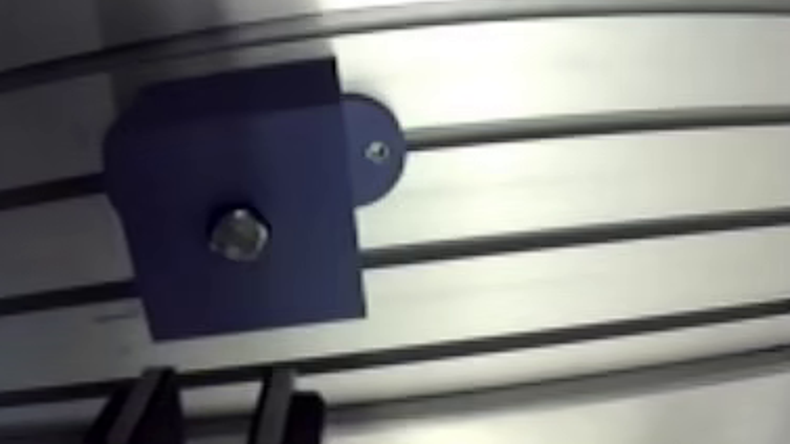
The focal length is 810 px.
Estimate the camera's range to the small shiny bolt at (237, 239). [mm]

~248 millimeters.

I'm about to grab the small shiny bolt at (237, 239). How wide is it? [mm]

~17 millimeters.

